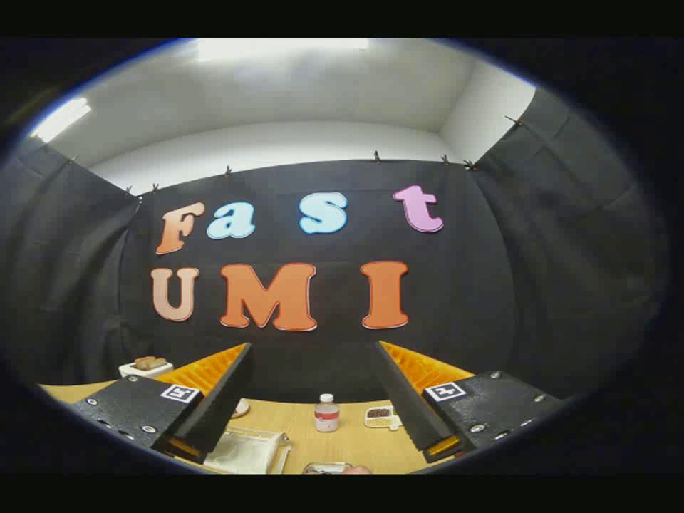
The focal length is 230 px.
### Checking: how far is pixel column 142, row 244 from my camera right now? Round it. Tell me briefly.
Pixel column 142, row 244 appears at a camera distance of 75 centimetres.

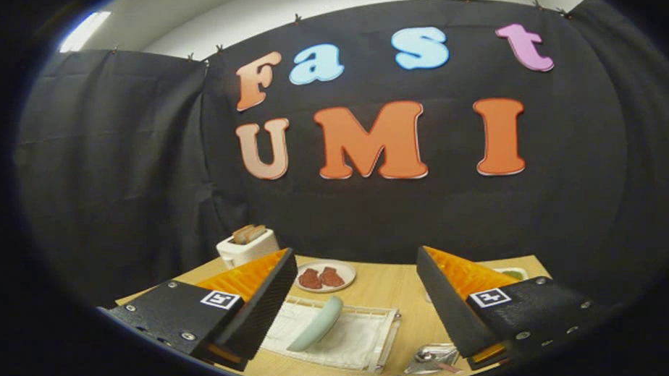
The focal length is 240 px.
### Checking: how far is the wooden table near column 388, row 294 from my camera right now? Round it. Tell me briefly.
The wooden table near column 388, row 294 appears at a camera distance of 60 centimetres.

